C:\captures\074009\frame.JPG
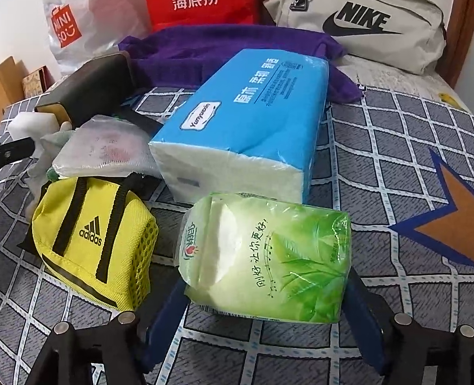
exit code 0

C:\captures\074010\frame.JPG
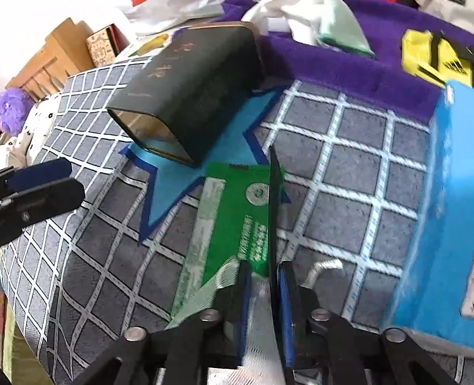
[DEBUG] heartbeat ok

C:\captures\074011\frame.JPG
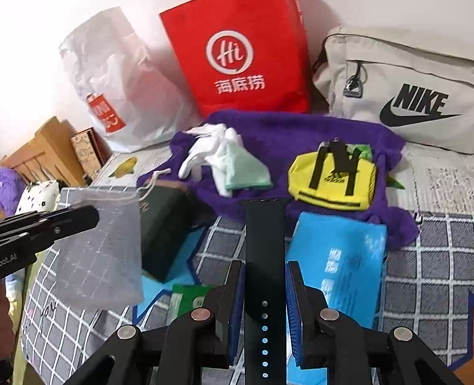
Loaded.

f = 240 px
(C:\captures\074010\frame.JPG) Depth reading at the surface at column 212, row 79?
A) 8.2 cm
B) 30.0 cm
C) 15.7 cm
C) 15.7 cm
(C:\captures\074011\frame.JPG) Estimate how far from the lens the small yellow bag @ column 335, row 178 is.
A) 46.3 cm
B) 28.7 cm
B) 28.7 cm
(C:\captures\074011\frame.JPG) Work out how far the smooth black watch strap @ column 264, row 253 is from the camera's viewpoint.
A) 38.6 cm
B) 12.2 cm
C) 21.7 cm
B) 12.2 cm
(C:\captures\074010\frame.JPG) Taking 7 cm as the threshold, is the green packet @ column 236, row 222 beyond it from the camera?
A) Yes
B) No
A) Yes
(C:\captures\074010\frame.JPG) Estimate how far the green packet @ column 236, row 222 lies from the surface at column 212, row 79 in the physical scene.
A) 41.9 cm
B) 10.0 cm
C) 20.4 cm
B) 10.0 cm
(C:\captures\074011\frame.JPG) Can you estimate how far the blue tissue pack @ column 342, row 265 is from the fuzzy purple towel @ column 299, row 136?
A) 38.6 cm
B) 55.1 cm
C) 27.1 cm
C) 27.1 cm
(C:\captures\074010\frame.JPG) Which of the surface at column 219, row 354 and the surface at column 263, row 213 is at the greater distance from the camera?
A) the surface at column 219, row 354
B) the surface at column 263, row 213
B) the surface at column 263, row 213
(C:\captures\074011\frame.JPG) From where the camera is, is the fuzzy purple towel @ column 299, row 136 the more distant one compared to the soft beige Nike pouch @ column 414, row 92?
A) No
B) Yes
B) Yes
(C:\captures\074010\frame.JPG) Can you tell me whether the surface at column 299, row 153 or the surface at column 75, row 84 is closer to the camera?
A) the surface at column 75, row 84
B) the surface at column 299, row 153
B) the surface at column 299, row 153
